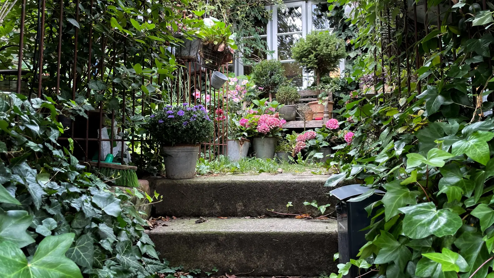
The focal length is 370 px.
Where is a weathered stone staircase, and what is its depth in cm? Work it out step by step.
Pixel: (246, 224)
Edges: (153, 216), (337, 233)
Size in the image = √((337 - 153)² + (233 - 216)²) = 185 px
True size ≈ 98.6 cm
Depth = focal length · true size / size in the image = 370 · 98.6 / 185 = 197.2 cm
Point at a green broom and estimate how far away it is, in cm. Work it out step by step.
Pixel: (118, 172)
Edges: (93, 160), (139, 184)
Size in the image = √((139 - 93)² + (184 - 160)²) = 52 px
True size ≈ 27.6 cm
Depth = focal length · true size / size in the image = 370 · 27.6 / 52 = 196.4 cm
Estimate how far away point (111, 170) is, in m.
1.963
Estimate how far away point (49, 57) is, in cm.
185.1
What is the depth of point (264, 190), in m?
2.277
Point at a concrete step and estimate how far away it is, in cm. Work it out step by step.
Pixel: (240, 194)
Edges: (152, 191), (353, 182)
Size in the image = √((353 - 152)² + (191 - 182)²) = 201 px
True size ≈ 124.1 cm
Depth = focal length · true size / size in the image = 370 · 124.1 / 201 = 228.4 cm
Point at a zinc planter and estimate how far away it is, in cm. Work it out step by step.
Pixel: (181, 161)
Edges: (167, 177), (194, 145)
Size in the image = √((194 - 167)² + (177 - 145)²) = 42 px
True size ≈ 27.4 cm
Depth = focal length · true size / size in the image = 370 · 27.4 / 42 = 241.4 cm
